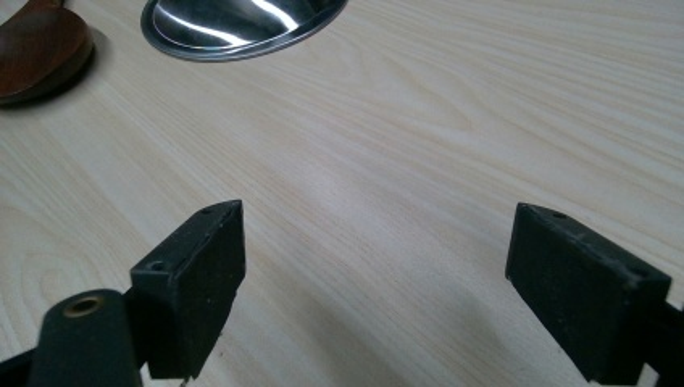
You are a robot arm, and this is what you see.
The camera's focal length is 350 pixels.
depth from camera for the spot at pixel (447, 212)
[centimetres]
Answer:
14 centimetres
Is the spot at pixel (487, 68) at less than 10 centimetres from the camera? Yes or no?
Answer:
no
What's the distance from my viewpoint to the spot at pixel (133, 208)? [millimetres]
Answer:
156 millimetres
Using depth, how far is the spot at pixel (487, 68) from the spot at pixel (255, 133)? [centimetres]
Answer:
13 centimetres
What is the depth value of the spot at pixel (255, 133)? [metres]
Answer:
0.17 metres
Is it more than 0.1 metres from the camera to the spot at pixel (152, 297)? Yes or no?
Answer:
no
